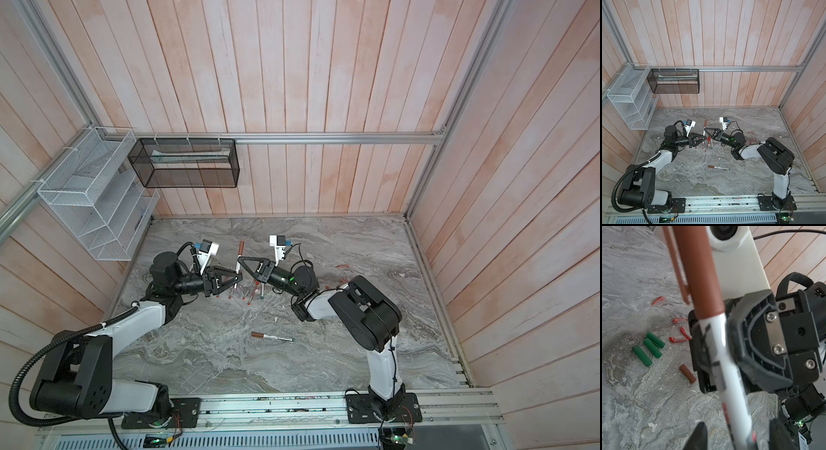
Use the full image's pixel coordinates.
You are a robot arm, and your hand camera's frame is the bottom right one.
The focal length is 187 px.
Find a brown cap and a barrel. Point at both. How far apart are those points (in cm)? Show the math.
Brown cap: at (688, 374), depth ≈ 37.5 cm
Barrel: at (734, 396), depth ≈ 7.6 cm
Offset in the image plane ≈ 12.2 cm
Depth offset = 37.5 - 7.6 = 29.9 cm
Total distance = sqrt(offset in the image plane^2 + depth offset^2) = sqrt(12.2^2 + 29.9^2) = 32.3 cm
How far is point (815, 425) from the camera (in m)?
0.629
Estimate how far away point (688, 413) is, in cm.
33.0
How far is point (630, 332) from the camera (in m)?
0.350
